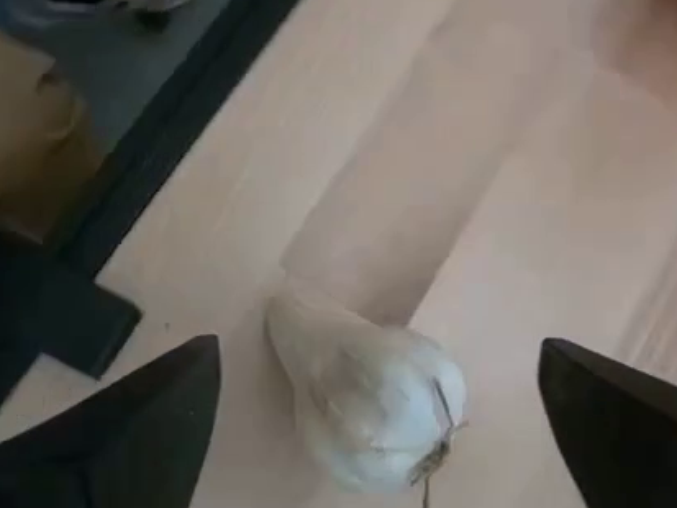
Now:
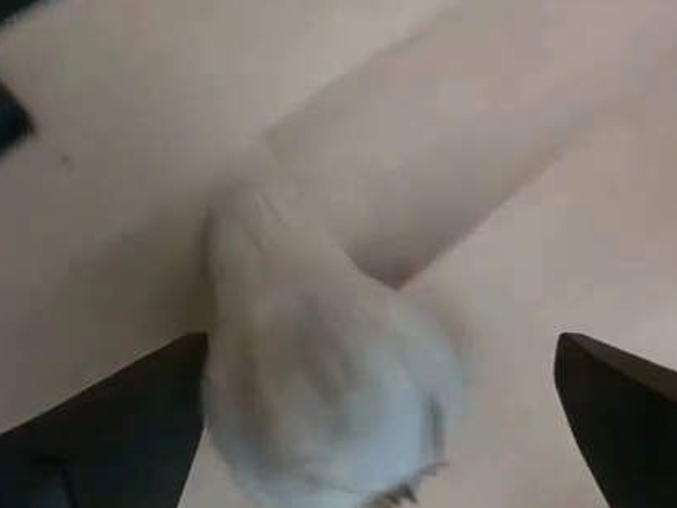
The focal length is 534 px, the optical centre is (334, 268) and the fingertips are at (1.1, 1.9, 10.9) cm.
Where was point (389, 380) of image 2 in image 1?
[402, 376]
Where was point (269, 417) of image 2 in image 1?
[337, 421]
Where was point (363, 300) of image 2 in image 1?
[372, 337]
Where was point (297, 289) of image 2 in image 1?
[332, 346]
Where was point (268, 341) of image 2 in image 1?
[324, 382]
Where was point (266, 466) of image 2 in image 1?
[345, 453]
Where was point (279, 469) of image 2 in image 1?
[354, 452]
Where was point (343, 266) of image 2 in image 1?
[356, 320]
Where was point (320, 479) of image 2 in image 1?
[383, 448]
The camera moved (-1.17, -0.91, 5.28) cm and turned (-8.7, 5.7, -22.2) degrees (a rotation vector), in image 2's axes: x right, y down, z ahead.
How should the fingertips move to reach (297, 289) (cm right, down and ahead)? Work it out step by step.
Same point in image 1: (332, 346)
Lens distortion: small
Corrected for the turn = (332, 346) rotated by (8.7, -5.7, 22.2) degrees = (266, 250)
Parallax in y = 250 − 289 = -39 px
Pixels from centre = 250 − 268 = -18 px
Depth = (focal length × move down − pixels from centre × move ahead) / parallax = (534 × (-0.91) − (-18) × 5.28) / (-39) = (-485.94 − (-95.04)) / (-39) = -390.9 / (-39) = 10.0 cm
Right of the camera = (x − centre x) × depth / focal length = (297 − 334) × 10.0 / 534 = -0.7 cm
Down from the camera = (y − centre y) × depth / focal length = (289 − 268) × 10.0 / 534 = 0.4 cm
From the fingertips = (right, down, depth) − fingertips = (-0.7, 0.4, 10.0) − (1.1, 1.9, 10.9) = (-1.8, -1.5, -0.9) cm
Between the fingers? maybe
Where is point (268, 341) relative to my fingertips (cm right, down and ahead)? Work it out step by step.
Same point in image 1: (324, 382)
Lens distortion: small
Corrected for the turn = (324, 382) rotated by (8.7, -5.7, 22.2) degrees = (246, 280)
Parallax in y = 280 − 341 = -61 px
Pixels from centre = 280 − 268 = 12 px
Depth = (focal length × move down − pixels from centre × move ahead) / parallax = (534 × (-0.91) − 12 × 5.28) / (-61) = (-485.94 − 63.36) / (-61) = -549.3 / (-61) = 9.0 cm
Right of the camera = (x − centre x) × depth / focal length = (268 − 334) × 9.0 / 534 = -1.1 cm
Down from the camera = (y − centre y) × depth / focal length = (341 − 268) × 9.0 / 534 = 1.2 cm
From the fingertips = (right, down, depth) − fingertips = (-1.1, 1.2, 9.0) − (1.1, 1.9, 10.9) = (-2.2, -0.7, -1.9) cm
Between the fingers? maybe
